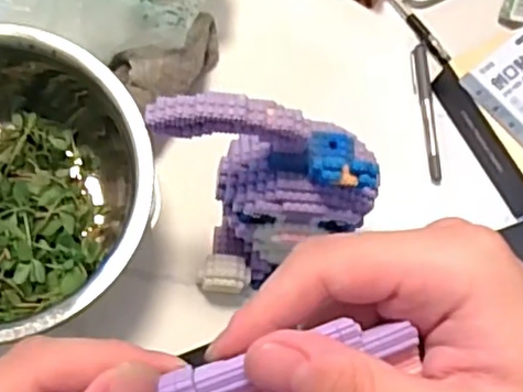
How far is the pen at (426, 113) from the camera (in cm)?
63.3
